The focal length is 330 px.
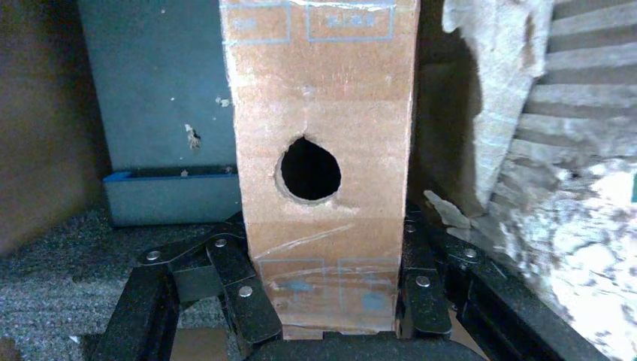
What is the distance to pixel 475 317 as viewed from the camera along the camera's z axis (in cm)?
9.8

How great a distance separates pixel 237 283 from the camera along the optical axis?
0.301 ft

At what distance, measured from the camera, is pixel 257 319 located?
7.9cm

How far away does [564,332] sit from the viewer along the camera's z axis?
0.077 m

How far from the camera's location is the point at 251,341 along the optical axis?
73mm

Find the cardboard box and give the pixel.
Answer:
[323, 113]

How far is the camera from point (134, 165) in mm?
231

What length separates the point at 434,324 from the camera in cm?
7.9
